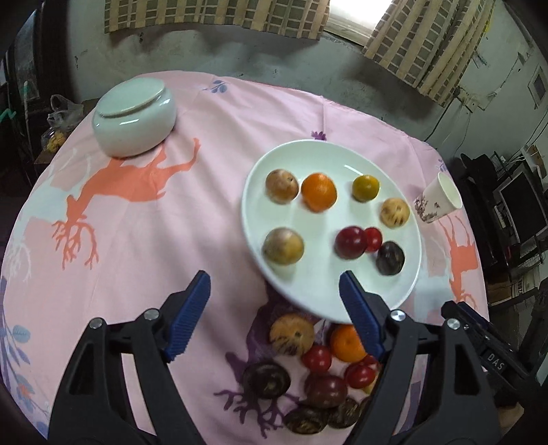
- direct distance the lidded pale ceramic jar at x=134, y=116–the paper cup at x=440, y=199 (inches): 18.0
- range to the white plate at x=308, y=161 (inches): 11.6
- depth to the tan round fruit at x=395, y=212 (inches): 10.3
- more distant of the green-yellow citrus at x=365, y=188 / the lidded pale ceramic jar at x=134, y=116: green-yellow citrus
- the paper cup at x=440, y=199 distance from viewpoint (inches): 10.1
- the spot at x=135, y=263 depth estimate (inches): 7.3
- range offset the spot at x=415, y=83 behind the spot at x=432, y=317 (inches): 12.1
